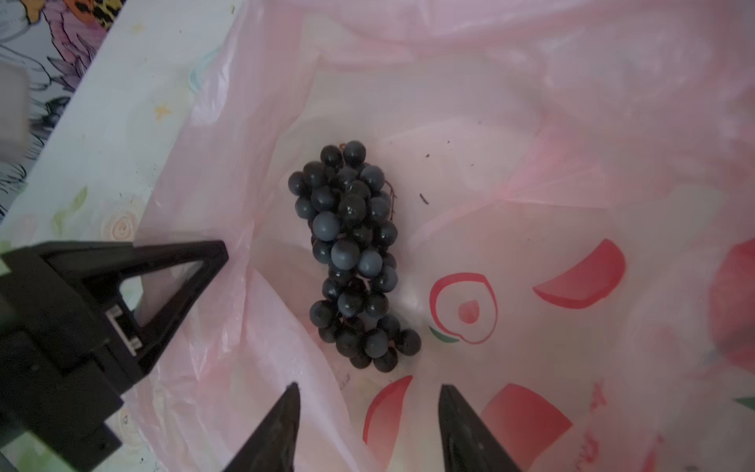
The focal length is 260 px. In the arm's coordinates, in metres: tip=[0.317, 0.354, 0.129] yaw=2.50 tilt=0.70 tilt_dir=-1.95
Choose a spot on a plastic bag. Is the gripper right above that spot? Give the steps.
Plastic bag: at (531, 122)
Going straight down, the gripper lands at: (397, 354)
Error right in the picture ~ 0.112 m
Error up in the picture ~ 0.169 m
Picture right, in the arm's axes = (cos(yaw), sin(yaw)) = (cos(2.50), sin(2.50)) = (-0.801, 0.598)
Picture up, in the arm's axes = (-sin(yaw), cos(yaw)) = (-0.598, -0.801)
Move = error right * picture right + error up * picture up = 0.112 * (-0.801, 0.598) + 0.169 * (-0.598, -0.801) = (-0.191, -0.068) m
Target = tip + move = (0.317, 0.354) + (-0.191, -0.068) = (0.126, 0.286) m
Distance to move = sqrt((-0.191)**2 + (-0.068)**2) = 0.203 m
Lined up (within 0.02 m)? 0.203 >= 0.02, so no
